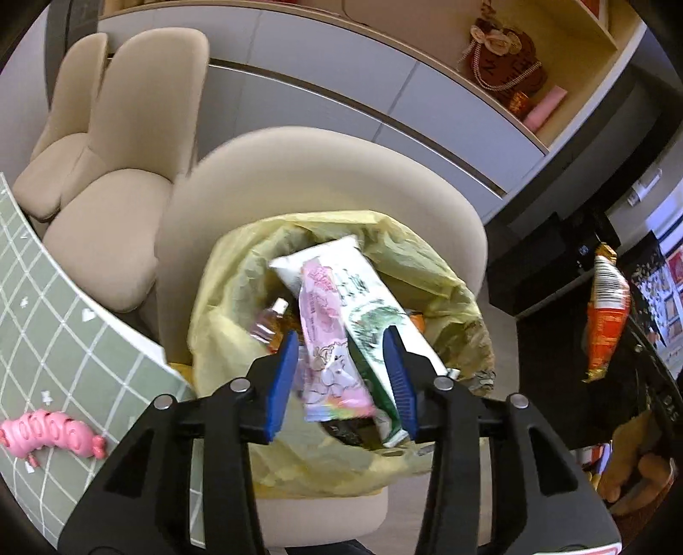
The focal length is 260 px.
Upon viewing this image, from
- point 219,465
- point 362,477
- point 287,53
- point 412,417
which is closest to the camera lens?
point 219,465

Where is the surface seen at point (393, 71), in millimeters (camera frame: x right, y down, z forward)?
(128, -474, 477)

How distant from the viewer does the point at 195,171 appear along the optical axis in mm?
186

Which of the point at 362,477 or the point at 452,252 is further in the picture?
the point at 452,252

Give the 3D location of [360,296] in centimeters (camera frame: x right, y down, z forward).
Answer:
(1.6, 1.8, 19.5)

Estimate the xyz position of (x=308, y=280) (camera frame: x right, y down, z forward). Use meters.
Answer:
(-0.022, 0.006, 0.187)

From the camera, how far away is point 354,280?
0.202 m

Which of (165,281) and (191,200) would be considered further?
(165,281)

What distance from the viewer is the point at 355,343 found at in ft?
0.566

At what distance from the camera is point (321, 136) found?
0.208 metres

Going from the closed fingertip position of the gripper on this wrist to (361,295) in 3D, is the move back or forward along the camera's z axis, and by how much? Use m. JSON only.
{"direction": "forward", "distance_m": 0.065}

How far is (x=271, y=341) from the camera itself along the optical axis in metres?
0.181

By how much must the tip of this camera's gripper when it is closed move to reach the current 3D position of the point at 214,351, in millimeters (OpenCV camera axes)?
(-70, 10, 1)

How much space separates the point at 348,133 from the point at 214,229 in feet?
1.869

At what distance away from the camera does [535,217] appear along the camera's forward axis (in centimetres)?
199.1

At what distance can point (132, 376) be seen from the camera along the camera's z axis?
152 millimetres

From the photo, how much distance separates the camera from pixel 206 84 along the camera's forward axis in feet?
1.842

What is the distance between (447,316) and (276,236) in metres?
0.176

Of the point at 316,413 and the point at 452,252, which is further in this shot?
the point at 452,252

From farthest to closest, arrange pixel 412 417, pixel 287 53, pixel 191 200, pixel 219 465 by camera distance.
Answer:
pixel 287 53 > pixel 191 200 > pixel 412 417 > pixel 219 465

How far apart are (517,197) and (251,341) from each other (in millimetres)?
2585

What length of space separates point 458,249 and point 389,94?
48.6cm

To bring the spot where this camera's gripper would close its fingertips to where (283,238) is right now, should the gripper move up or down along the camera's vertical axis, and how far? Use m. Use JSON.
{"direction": "up", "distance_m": 0.061}

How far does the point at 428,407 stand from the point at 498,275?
1863mm

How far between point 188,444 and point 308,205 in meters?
0.193

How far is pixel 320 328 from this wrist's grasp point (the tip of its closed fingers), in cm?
3.2

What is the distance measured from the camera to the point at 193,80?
1.367ft
